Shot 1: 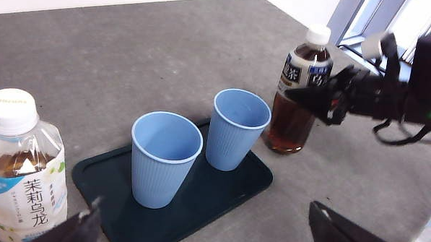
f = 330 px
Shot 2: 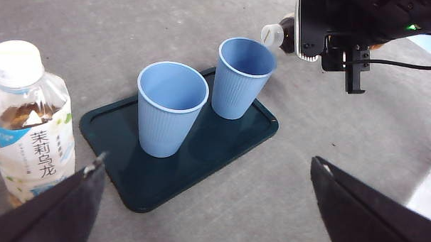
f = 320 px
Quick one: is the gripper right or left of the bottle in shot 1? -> right
